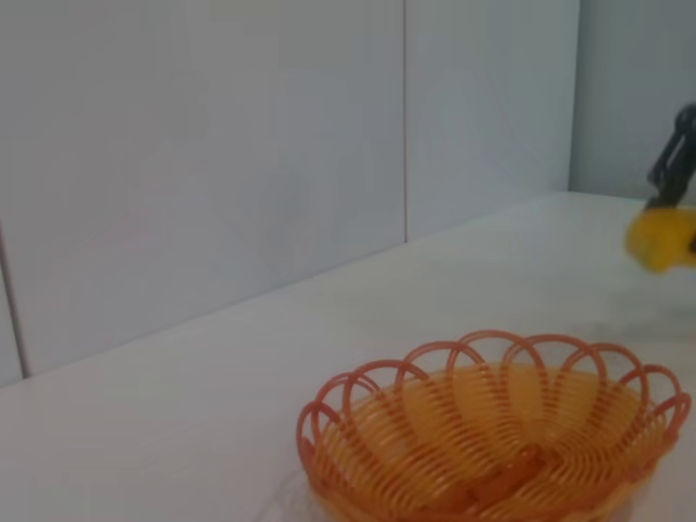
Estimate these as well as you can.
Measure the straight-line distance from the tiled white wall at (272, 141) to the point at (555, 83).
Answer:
0.458 metres.
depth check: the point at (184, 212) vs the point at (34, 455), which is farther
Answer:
The point at (184, 212).
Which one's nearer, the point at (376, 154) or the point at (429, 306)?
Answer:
The point at (429, 306).
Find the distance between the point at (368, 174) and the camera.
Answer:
0.609 metres.
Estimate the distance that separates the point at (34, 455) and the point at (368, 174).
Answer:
0.369 metres.
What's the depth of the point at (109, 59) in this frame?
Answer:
0.411 metres.
